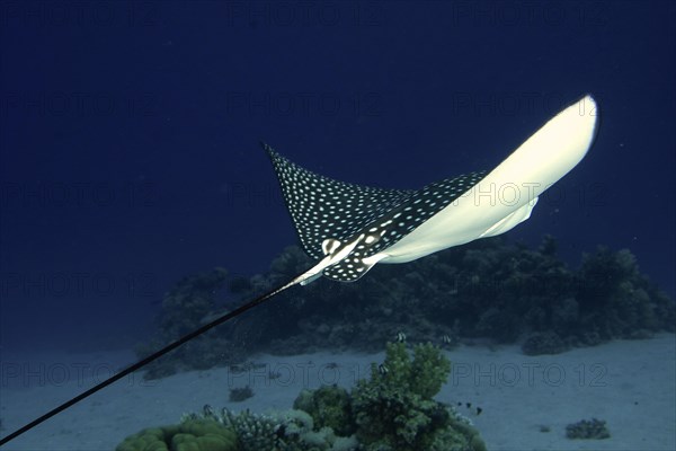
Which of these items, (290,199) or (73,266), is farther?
(73,266)

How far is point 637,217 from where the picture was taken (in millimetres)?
67125

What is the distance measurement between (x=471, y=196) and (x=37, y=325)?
41340 millimetres

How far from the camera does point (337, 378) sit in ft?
31.0

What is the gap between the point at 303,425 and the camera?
4316mm

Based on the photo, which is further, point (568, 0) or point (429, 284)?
point (568, 0)

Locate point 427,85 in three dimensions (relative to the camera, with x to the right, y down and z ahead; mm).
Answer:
(16136, -25270, 73938)

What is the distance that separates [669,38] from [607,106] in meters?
10.6

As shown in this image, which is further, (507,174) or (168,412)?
(168,412)

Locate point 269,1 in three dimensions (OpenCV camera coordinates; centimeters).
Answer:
(-1266, -4155, 7625)

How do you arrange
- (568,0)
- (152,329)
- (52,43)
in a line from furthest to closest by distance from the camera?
(52,43) > (568,0) > (152,329)

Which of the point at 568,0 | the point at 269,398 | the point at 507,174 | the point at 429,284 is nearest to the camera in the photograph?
the point at 507,174

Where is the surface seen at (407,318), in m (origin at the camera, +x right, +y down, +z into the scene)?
(1.93, 2.59, 11.41)

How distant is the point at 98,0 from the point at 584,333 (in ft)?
268

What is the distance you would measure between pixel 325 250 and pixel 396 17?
246 feet

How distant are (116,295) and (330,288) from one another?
4142 centimetres

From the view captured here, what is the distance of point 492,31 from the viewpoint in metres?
64.5

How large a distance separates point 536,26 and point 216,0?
181ft

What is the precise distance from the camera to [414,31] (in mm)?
69688

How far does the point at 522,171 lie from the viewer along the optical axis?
2.66 meters

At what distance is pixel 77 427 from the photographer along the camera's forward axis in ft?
29.1

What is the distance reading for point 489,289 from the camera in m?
11.5

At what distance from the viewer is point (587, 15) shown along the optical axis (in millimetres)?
56938
